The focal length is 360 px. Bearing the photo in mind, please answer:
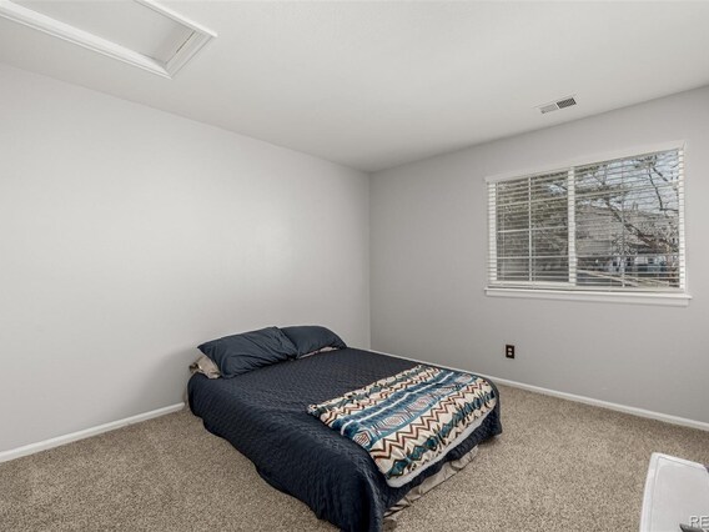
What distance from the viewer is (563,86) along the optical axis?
247 centimetres

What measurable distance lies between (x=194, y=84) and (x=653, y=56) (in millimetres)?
2965

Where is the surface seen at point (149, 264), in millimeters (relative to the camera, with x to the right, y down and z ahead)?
(-1618, -15, 2943)

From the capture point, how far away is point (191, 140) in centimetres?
318

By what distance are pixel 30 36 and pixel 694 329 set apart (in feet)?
15.1

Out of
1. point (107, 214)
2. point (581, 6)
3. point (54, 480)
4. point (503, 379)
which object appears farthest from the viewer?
point (503, 379)

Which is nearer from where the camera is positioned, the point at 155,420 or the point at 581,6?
the point at 581,6

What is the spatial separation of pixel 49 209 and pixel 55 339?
875mm

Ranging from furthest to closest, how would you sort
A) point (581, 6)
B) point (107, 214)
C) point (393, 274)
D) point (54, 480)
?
point (393, 274) → point (107, 214) → point (54, 480) → point (581, 6)

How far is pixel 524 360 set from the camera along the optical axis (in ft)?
11.0

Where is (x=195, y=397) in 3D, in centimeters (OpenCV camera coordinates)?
(-121, 101, 283)

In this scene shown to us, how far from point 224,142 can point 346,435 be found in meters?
2.78

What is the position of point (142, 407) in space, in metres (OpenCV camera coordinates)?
(-1.65, 1.11, 2.92)

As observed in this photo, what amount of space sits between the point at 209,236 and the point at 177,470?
1854 mm

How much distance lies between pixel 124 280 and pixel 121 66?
147 cm

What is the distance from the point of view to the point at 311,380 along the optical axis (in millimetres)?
2701

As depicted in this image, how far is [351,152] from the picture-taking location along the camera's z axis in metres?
4.01

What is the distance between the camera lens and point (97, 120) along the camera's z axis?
271cm

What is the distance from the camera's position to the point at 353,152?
401 centimetres

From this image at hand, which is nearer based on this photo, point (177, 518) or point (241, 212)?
point (177, 518)

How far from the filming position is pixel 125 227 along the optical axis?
9.27 feet

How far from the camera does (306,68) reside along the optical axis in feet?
7.64

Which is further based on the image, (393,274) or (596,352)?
(393,274)
